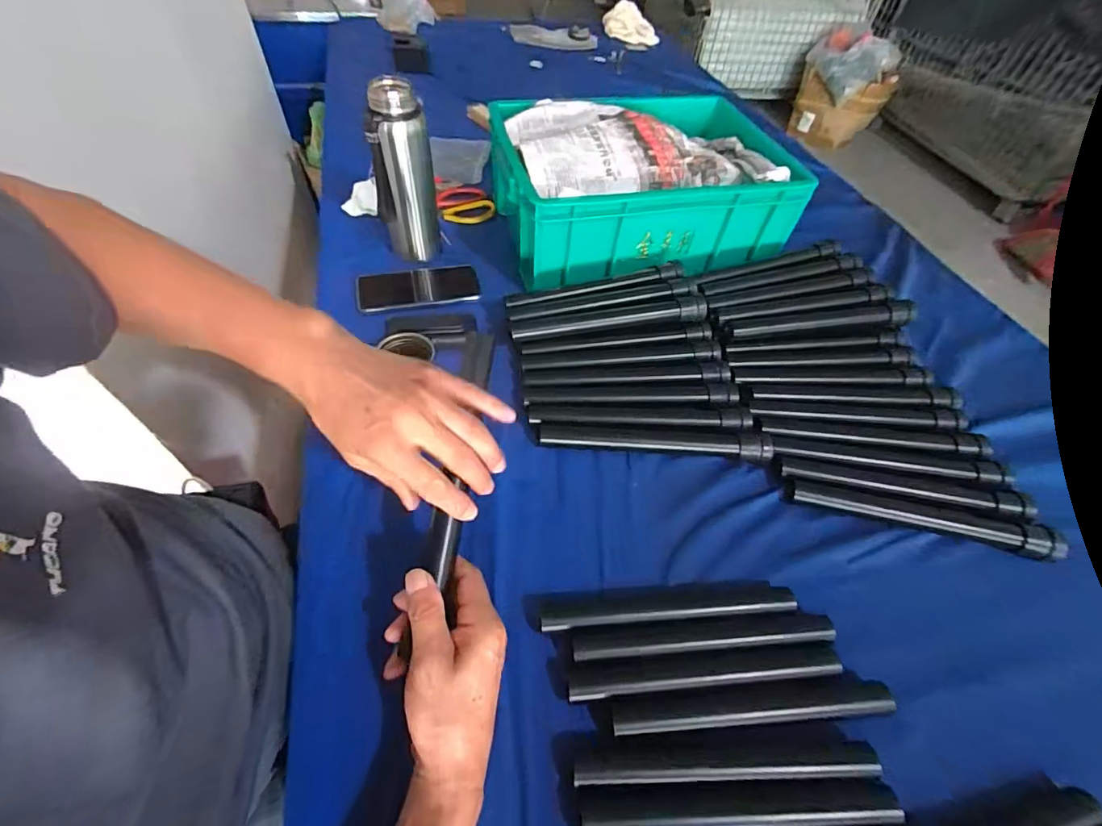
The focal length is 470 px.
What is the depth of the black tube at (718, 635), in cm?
39.3
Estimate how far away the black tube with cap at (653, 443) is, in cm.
51.2
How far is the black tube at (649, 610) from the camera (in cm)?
40.8
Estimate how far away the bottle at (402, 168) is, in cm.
61.8
